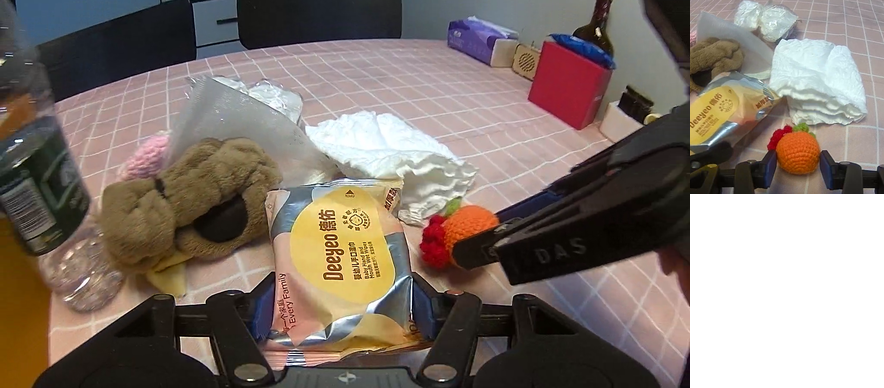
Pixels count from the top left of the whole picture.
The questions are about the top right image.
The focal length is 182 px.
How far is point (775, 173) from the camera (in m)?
0.184
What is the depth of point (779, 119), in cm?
21.9
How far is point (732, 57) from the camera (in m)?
0.219
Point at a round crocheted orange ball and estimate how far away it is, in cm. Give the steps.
Pixel: (797, 153)
Opposite edges: (798, 131), (798, 175)
Size in the image = 175 - 131 = 44 px
Physical size ≈ 3.6 cm
Depth = focal length * physical size / size in the image = 182 * 3.6 / 44 = 14.9 cm
